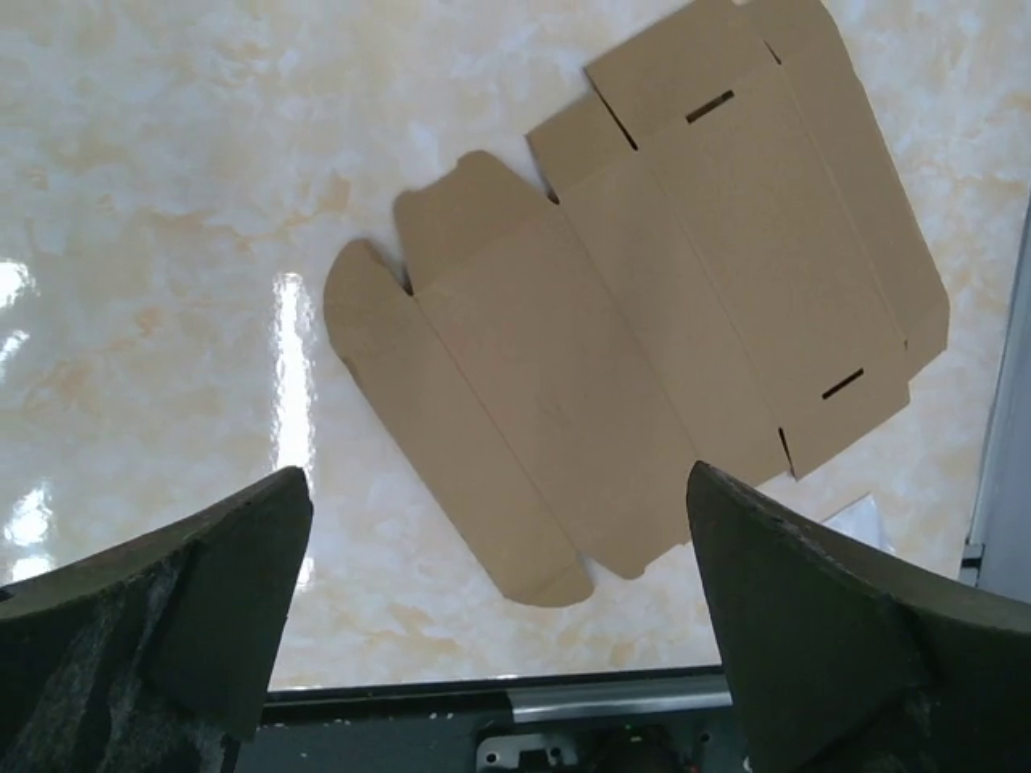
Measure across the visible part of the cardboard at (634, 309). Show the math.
True size ≈ 33.6 cm
Opposite edges: (409, 458), (884, 146)
Size in the image = √((884 - 409)² + (458 - 146)²) = 568 px
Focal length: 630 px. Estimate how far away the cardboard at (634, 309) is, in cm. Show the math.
Depth = focal length × true size / size in the image = 630 × 33.6 / 568 = 37.3 cm
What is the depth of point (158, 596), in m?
0.083
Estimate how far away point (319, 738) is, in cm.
36.6
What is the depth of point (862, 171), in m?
0.374
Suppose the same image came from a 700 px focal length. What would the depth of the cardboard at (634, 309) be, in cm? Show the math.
Depth = focal length × true size / size in the image = 700 × 33.6 / 568 = 41.4 cm
